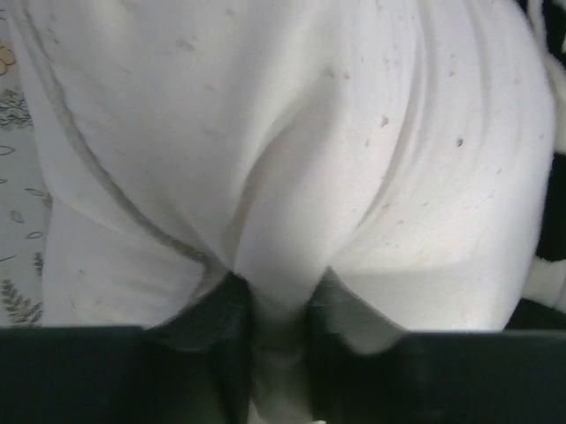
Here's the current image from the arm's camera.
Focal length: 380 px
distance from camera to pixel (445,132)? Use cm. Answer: Approximately 16.2 cm
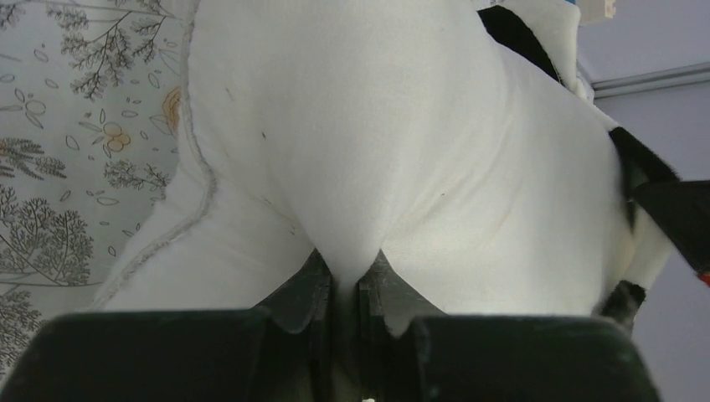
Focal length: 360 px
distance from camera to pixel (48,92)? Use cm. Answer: Approximately 20.5 cm
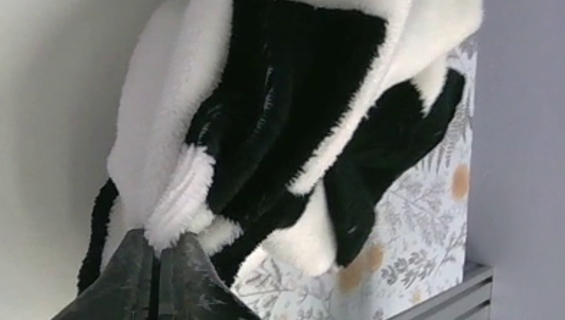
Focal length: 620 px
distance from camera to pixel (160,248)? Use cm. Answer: Approximately 12.6 cm
